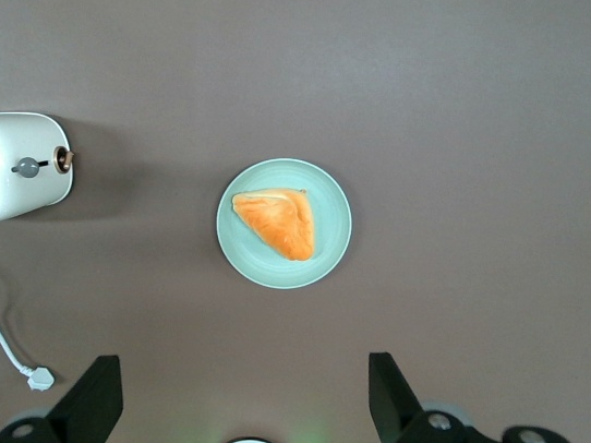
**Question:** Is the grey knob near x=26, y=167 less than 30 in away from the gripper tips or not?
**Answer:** yes

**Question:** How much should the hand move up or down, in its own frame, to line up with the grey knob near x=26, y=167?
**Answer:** up by 2.1 in

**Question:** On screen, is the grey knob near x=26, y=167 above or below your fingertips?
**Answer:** above

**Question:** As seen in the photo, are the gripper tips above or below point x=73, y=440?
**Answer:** above

